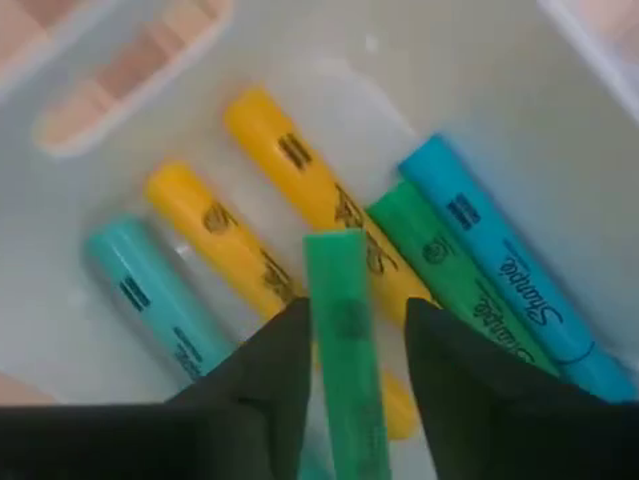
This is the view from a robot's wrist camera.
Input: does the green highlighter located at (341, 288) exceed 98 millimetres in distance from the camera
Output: Yes.
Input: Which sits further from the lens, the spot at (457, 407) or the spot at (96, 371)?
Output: spot at (96, 371)
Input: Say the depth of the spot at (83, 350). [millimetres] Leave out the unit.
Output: 155
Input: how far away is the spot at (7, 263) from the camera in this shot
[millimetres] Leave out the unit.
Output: 154
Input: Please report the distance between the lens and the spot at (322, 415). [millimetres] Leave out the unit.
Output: 141
